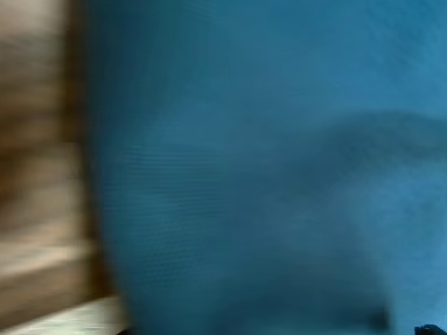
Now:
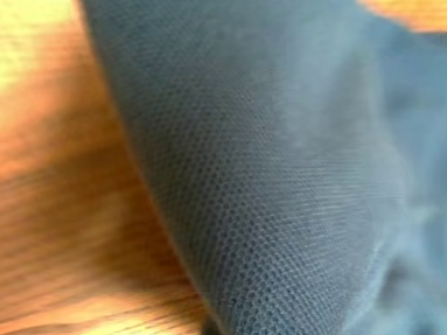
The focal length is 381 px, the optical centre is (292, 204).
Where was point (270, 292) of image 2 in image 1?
moved
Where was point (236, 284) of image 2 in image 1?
moved
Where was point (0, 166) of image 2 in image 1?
out of view
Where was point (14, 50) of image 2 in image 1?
out of view
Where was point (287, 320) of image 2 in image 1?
moved
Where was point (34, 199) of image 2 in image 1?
out of view
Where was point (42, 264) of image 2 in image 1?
out of view
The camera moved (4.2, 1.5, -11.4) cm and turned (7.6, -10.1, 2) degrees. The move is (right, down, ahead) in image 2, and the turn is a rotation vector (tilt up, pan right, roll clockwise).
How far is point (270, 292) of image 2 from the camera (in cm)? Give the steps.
Same point in image 1: it moved, so can't triangulate
Estimated depth ≈ 7.7 cm
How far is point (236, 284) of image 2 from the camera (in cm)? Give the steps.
Same point in image 1: it moved, so can't triangulate
Estimated depth ≈ 7.7 cm
